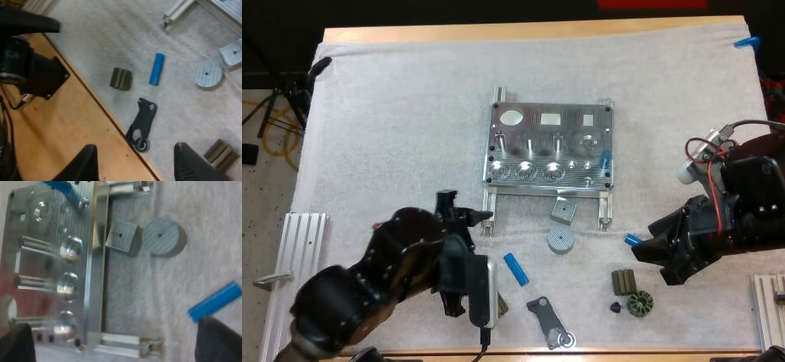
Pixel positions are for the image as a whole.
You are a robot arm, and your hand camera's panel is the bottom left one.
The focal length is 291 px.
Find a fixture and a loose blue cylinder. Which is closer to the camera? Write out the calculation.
Fixture: pixel (52, 267), depth ≈ 41.8 cm
Loose blue cylinder: pixel (220, 301), depth ≈ 32.7 cm
Compare the depths: 32.7 < 41.8
Closer to the camera: loose blue cylinder
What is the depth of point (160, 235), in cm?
36.6
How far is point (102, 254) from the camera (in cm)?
41.1
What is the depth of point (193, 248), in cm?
36.9
